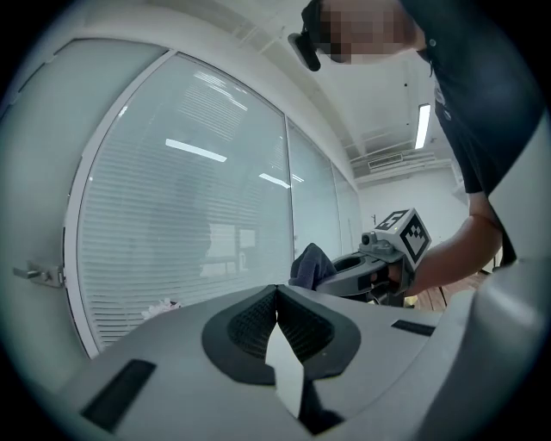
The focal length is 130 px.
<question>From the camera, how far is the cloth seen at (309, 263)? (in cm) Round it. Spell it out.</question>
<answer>Sixteen centimetres</answer>
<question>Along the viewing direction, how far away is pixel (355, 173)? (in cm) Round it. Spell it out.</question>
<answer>Two hundred ninety-six centimetres</answer>
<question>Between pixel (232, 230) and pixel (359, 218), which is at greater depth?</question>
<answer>Pixel (359, 218)</answer>
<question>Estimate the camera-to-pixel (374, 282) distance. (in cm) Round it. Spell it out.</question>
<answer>Thirteen centimetres</answer>
